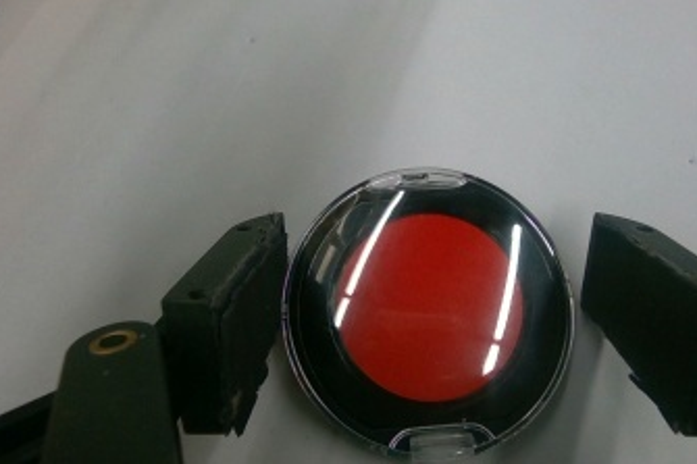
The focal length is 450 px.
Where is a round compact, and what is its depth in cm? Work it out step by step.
Location: (429, 296)
Opposite edges: (284, 312), (571, 312)
Apparent size = 571 - 284 = 287 px
Physical size ~ 5.4 cm
Depth = focal length * physical size / apparent size = 450 * 5.4 / 287 = 8.5 cm
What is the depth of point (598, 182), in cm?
11.8
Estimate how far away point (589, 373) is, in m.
0.10
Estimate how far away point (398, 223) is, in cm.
9.1
